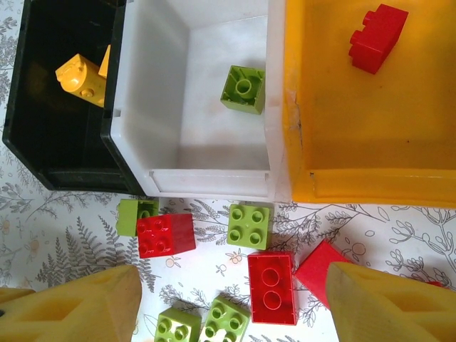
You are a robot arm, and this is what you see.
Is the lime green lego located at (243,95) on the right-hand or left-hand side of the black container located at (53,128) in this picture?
Right
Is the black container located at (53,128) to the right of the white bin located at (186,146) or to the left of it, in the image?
Left
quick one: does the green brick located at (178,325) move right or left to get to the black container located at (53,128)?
Left
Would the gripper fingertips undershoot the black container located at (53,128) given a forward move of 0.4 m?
Nope
